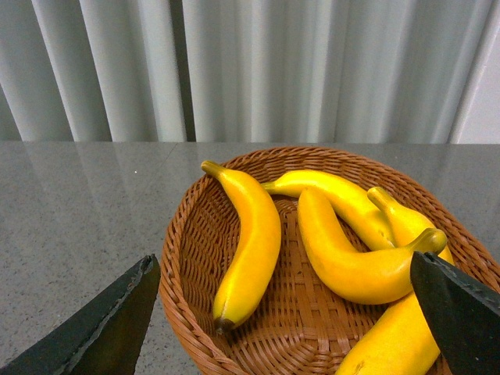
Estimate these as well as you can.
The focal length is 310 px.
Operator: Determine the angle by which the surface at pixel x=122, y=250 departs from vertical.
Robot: ~90°.
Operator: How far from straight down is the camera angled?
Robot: ~60°.
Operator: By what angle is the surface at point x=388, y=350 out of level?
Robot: ~10°.
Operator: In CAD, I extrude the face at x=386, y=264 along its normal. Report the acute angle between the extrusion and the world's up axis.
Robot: ~45°.
